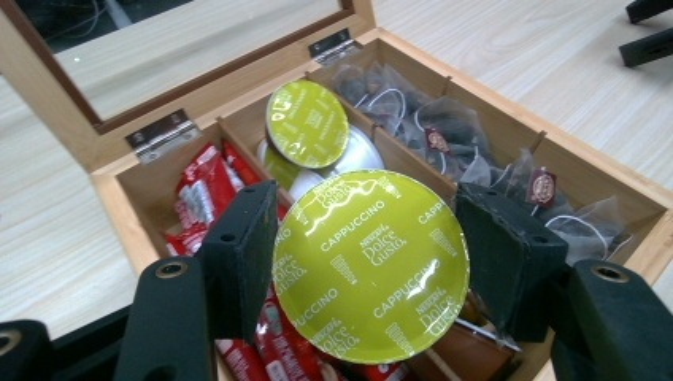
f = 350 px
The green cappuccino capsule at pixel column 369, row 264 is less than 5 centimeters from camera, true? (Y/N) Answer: N
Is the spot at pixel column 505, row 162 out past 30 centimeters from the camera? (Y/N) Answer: N
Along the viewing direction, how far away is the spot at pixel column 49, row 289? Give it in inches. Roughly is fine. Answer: Maybe 9 inches.
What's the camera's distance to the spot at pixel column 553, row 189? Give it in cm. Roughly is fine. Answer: That's 20 centimeters.
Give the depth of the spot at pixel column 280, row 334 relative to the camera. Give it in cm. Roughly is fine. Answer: Depth: 13 centimeters.
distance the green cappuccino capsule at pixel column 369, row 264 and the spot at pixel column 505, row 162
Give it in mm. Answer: 180 millimeters or so.
